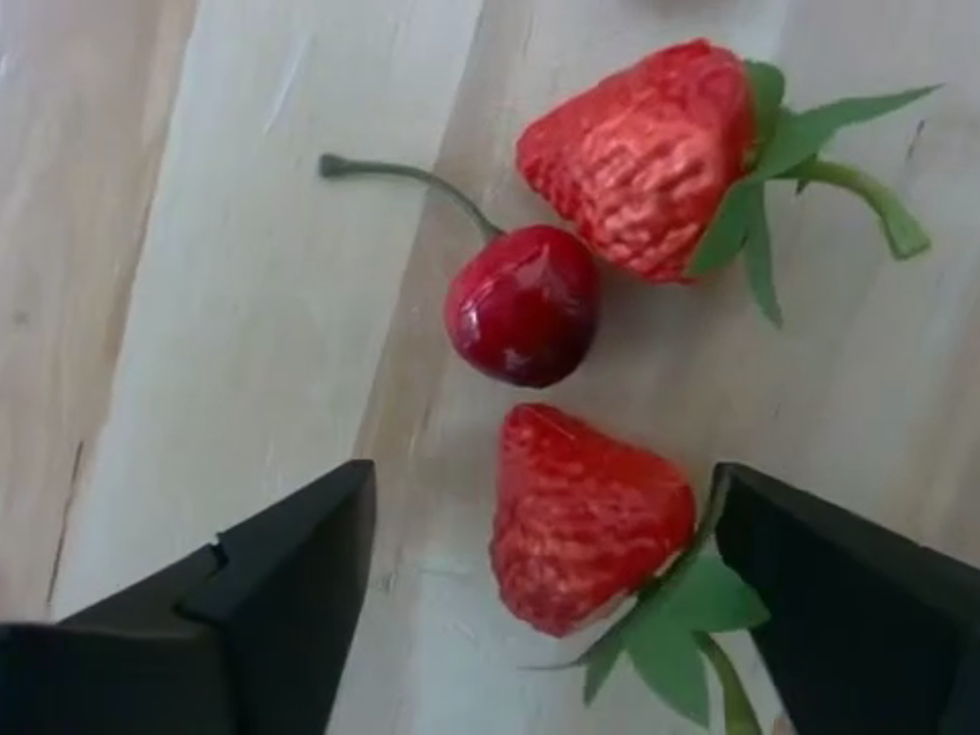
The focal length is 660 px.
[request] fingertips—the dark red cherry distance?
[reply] 3.2cm
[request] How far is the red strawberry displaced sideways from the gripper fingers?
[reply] Right by 0.4cm
